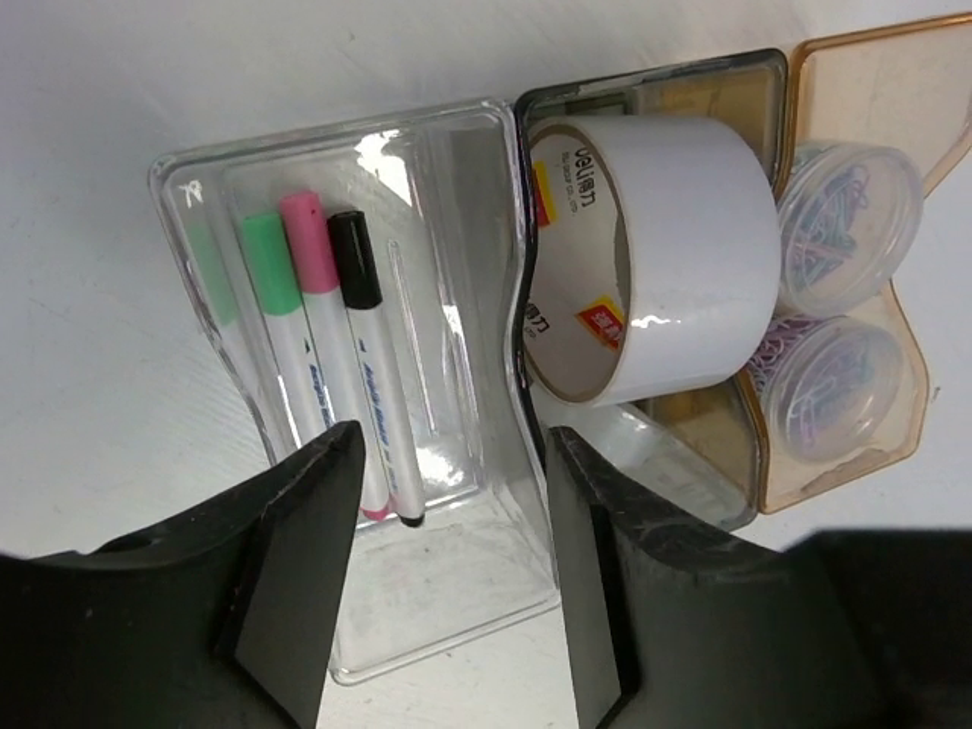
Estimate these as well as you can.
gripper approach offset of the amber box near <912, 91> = 9.7 cm
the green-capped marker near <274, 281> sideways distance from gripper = left 5.8 cm
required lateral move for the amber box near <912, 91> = right
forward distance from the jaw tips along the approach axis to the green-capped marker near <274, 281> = 5.7 cm
